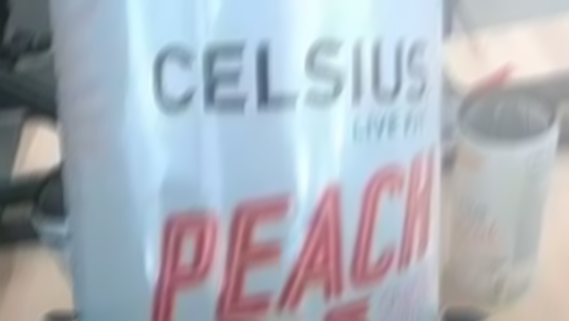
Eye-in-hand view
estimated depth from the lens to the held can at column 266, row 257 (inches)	3
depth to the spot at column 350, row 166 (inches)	3
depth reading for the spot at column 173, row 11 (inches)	3
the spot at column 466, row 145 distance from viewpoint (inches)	17
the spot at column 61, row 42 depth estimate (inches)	4
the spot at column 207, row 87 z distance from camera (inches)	3
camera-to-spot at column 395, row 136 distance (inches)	4
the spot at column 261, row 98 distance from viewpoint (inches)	3
